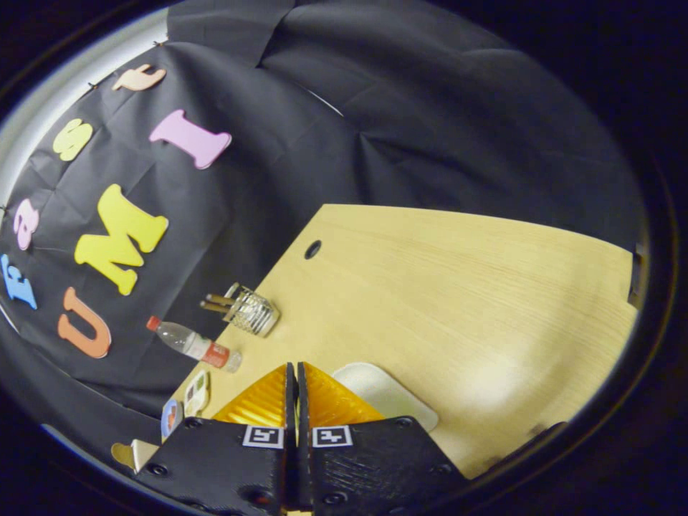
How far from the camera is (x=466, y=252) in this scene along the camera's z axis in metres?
0.267

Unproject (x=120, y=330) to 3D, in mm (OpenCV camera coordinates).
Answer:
(-838, 323, 515)

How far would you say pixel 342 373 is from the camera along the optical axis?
251 mm

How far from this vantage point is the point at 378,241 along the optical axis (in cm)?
41.6

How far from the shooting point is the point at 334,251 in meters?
0.497

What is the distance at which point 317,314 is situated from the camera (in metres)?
0.386

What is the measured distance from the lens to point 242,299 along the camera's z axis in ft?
1.326

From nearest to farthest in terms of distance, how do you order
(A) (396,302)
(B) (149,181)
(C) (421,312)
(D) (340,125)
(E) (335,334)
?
(C) (421,312), (A) (396,302), (E) (335,334), (B) (149,181), (D) (340,125)

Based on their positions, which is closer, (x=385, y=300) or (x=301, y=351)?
(x=385, y=300)

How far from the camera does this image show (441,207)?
3.015 ft

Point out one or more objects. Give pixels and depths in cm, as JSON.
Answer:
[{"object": "wooden table", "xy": [450, 287], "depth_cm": 25.4}]

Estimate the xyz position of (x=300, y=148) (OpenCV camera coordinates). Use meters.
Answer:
(-0.143, -0.461, 0.747)

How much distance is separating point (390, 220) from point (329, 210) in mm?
305

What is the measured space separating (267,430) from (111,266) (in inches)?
35.47

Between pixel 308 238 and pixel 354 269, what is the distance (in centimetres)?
28.3

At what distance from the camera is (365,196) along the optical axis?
0.912m
